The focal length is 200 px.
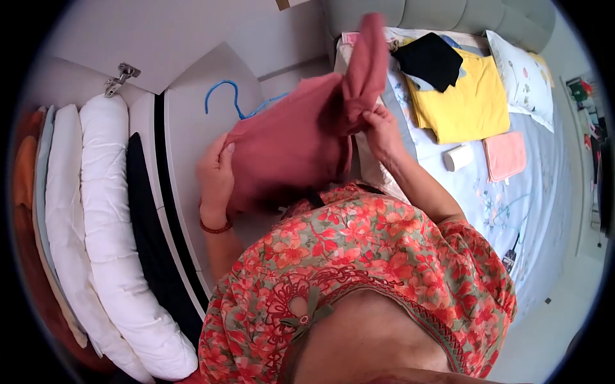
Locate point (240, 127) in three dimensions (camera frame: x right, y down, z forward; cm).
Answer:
(-11.2, -9.3, 28.2)

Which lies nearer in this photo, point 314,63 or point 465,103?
point 465,103

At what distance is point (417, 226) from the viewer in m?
0.202

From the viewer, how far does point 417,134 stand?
60.2 centimetres

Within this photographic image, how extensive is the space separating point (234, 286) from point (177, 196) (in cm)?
27.9

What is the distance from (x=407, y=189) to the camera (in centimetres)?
34.1

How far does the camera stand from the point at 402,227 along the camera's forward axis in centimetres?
20.4

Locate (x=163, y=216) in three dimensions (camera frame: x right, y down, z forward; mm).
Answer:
(-311, 59, 318)

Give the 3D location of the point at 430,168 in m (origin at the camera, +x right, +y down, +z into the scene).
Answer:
(0.414, -0.068, 0.606)

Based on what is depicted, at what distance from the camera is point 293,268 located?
21.8cm

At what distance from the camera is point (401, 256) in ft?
0.609

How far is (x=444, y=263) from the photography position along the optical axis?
0.171m

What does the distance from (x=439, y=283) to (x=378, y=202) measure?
122mm

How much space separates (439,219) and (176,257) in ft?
1.742

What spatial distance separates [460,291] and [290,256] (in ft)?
0.658

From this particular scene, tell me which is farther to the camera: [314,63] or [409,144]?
[314,63]

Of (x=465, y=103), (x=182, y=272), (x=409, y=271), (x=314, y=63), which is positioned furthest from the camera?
(x=314, y=63)

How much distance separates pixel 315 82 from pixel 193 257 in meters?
0.445

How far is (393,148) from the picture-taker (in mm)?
320

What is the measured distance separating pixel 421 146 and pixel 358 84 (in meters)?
0.387

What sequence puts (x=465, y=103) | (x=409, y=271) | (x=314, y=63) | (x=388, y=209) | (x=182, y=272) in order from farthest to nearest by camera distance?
(x=314, y=63) > (x=465, y=103) > (x=182, y=272) > (x=388, y=209) > (x=409, y=271)

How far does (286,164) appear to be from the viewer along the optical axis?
51.1 cm
